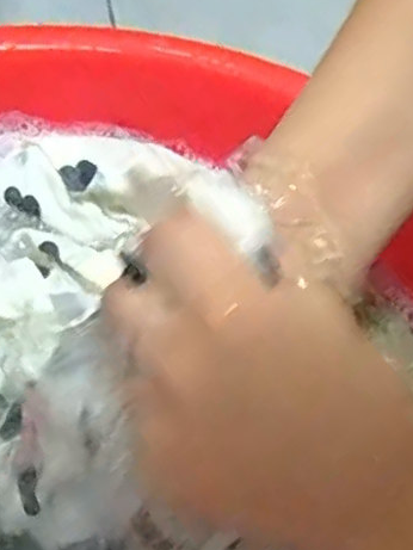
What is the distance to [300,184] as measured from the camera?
0.949ft

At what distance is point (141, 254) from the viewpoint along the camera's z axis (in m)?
0.246

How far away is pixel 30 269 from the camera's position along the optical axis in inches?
15.14

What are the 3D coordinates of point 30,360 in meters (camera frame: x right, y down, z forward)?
(-0.076, 0.037, 0.313)

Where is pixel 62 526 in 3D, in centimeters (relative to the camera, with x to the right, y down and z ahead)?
(-5.7, 10.0, 28.5)

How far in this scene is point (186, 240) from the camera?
0.786 ft

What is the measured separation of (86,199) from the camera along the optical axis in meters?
0.418

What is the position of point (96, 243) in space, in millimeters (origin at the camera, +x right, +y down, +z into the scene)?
(-63, -17, 416)

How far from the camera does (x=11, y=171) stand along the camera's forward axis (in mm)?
433

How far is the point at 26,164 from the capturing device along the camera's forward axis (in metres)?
0.433

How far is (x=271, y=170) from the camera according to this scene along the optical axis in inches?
11.53

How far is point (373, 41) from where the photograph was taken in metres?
0.301
